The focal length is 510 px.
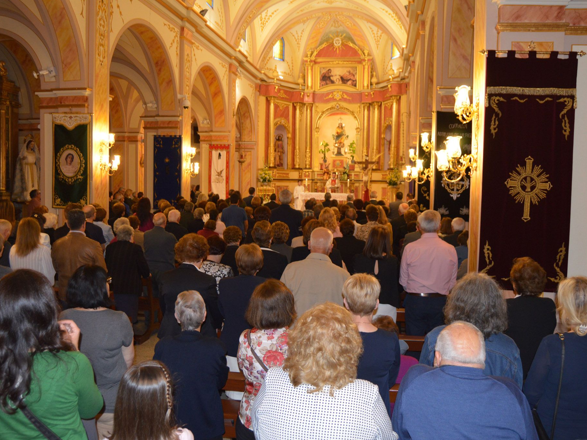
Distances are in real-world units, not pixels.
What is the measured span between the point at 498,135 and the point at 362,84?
23290 millimetres

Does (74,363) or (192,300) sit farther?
(192,300)

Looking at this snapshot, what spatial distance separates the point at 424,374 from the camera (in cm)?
220

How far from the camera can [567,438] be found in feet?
9.07

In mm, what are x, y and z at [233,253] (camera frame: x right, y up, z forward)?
(-670, -374, 5742)

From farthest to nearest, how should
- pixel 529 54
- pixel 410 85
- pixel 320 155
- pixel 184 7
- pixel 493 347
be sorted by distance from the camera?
1. pixel 320 155
2. pixel 410 85
3. pixel 184 7
4. pixel 529 54
5. pixel 493 347

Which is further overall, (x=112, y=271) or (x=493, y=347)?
(x=112, y=271)

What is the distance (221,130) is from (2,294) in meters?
18.6

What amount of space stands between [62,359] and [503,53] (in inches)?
194

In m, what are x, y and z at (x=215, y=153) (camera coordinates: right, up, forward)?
(-3.08, 2.63, 20.31)

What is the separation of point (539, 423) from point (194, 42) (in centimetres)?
1592

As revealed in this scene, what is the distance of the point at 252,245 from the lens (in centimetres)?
442

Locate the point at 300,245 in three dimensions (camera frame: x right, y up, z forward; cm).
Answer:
(9, -34, 680)

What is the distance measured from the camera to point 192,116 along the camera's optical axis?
2465 centimetres

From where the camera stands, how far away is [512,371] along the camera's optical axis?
2.80 meters

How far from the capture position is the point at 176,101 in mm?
15196

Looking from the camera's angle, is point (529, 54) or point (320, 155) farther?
point (320, 155)

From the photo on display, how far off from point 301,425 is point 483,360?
2.71ft

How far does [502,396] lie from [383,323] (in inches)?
59.4

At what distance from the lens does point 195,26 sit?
52.8ft

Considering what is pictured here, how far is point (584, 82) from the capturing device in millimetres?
5476

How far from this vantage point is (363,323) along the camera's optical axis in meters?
3.01

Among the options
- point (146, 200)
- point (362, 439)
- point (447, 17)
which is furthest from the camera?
point (447, 17)
